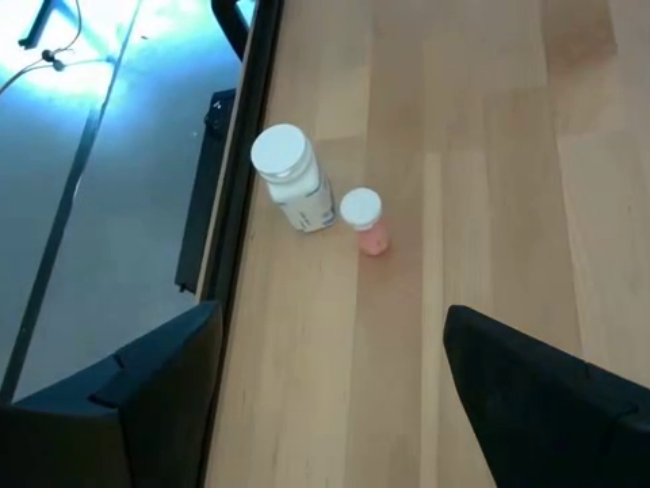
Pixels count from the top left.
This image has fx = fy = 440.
What is the depth value of the spot at pixel (253, 365) (centimeters)? Format: JSON
Answer: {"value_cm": 32.5}
What's the distance from my viewpoint to the spot at pixel (633, 213) (centimeters)? Format: JSON
Answer: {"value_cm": 29.9}
Checking: how far is the spot at pixel (107, 19) from my camera right now (centimeters)? Format: JSON
Answer: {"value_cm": 214.4}
Is the spot at pixel (379, 294) out past 20 centimetres from the camera? Format: JSON
Answer: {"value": true}
